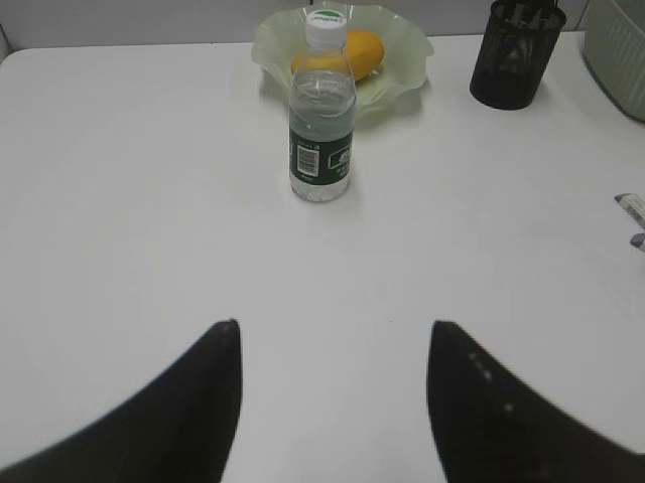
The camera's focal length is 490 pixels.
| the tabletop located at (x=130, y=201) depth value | 463 millimetres |
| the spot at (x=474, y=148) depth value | 535 millimetres |
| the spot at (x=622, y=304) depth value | 402 millimetres |
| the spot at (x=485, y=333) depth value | 379 millimetres |
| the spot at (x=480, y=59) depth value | 587 millimetres |
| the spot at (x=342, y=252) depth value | 428 millimetres |
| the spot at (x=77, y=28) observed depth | 634 millimetres |
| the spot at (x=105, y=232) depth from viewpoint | 435 millimetres |
